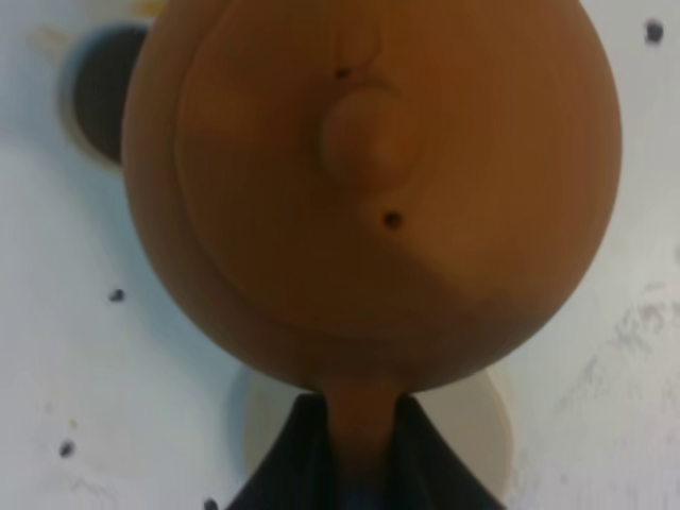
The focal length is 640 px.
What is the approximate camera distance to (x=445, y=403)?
0.255 metres

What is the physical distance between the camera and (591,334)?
0.792 ft

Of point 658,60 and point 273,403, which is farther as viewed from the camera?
point 273,403

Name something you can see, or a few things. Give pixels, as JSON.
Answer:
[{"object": "teapot", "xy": [366, 180]}]

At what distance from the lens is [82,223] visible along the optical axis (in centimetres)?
27.3

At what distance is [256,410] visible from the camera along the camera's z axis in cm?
27.4

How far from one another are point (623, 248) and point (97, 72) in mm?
196

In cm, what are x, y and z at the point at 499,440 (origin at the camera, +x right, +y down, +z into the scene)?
(6.3, 7.4, 25.6)

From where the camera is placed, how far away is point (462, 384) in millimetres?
253

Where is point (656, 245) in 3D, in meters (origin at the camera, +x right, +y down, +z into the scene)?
(0.111, -0.002, 0.230)

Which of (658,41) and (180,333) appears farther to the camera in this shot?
(180,333)

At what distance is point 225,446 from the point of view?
282 mm

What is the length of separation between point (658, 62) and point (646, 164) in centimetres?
3.4

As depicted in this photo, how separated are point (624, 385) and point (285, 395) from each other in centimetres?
13.1

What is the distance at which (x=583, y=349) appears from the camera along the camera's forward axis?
243mm

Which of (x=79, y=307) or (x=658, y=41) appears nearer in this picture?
(x=658, y=41)

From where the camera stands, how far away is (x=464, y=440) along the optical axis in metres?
0.258

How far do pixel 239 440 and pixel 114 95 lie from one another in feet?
0.492
